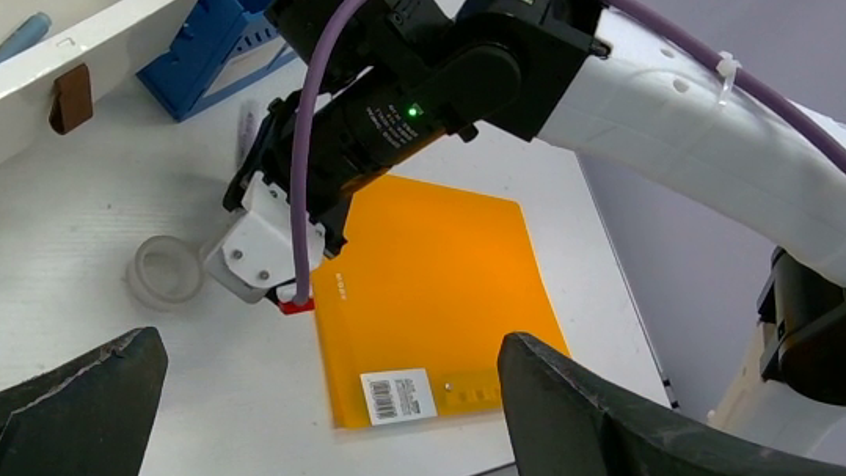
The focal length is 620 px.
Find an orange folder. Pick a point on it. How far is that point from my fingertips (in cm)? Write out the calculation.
Where the fingertips would meet: pixel (328, 342), depth ≈ 14.9 cm
Orange folder: pixel (433, 275), depth ≈ 60.5 cm
Ahead = object depth − fingertip depth = 60.5 − 14.9 = 45.6 cm
Right of the fingertips ≈ 8.7 cm
Down from the fingertips ≈ -1.4 cm
Straight-line distance = √(ahead² + right² + down²) = √(45.6² + 8.7² + (-1.4)²) = 46.4 cm
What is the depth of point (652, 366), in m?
0.79
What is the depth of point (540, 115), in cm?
30.3
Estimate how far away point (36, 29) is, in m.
0.35
